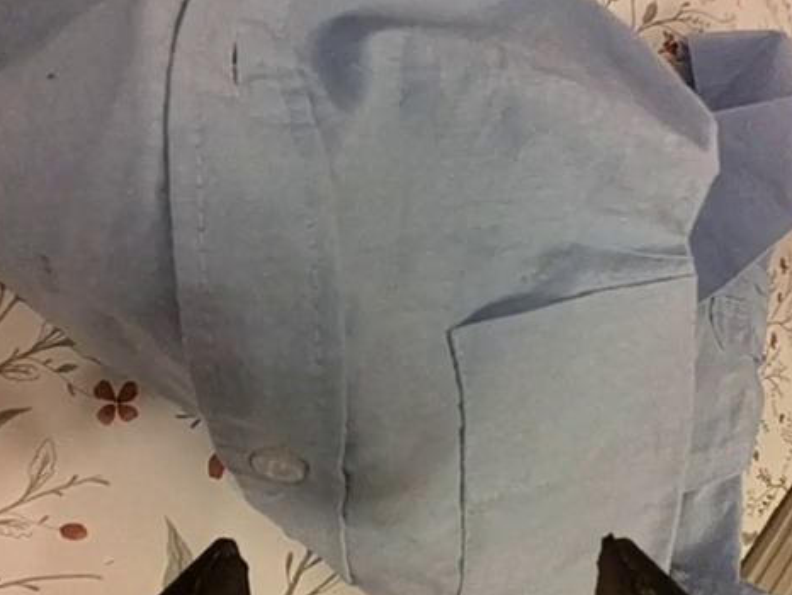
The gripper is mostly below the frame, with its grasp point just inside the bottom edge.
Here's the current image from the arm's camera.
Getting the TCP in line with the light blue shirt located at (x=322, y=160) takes 1.8 cm left and 6.2 cm up.
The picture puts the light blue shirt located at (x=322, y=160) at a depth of 10.3 cm.
